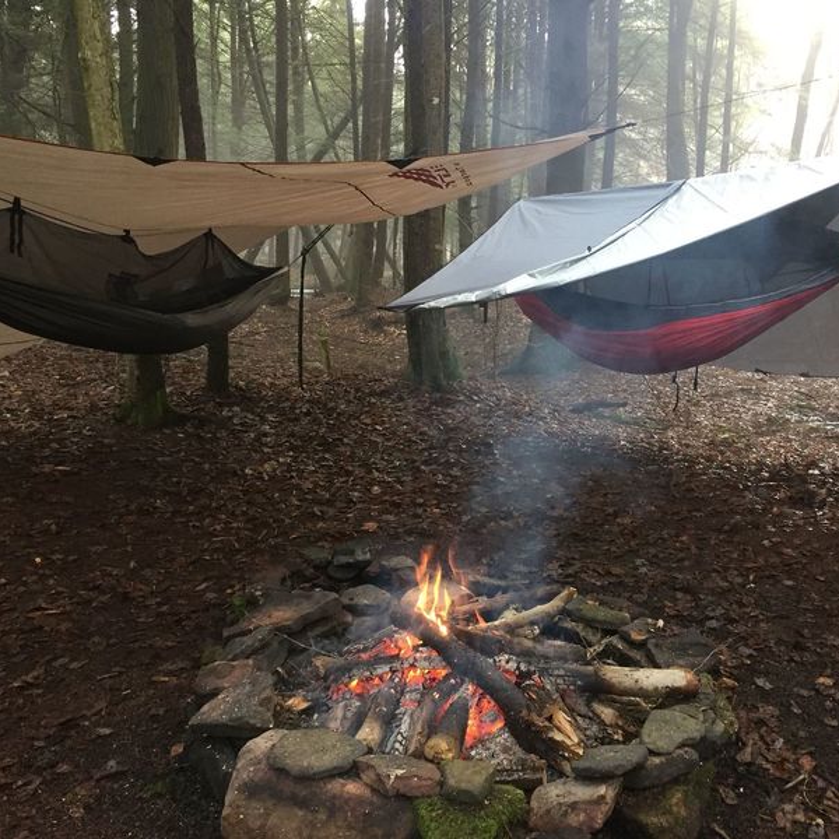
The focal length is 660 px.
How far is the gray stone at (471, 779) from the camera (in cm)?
162.5
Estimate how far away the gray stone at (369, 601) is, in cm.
246.9
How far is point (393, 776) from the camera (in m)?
1.637
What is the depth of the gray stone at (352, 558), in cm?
272.1
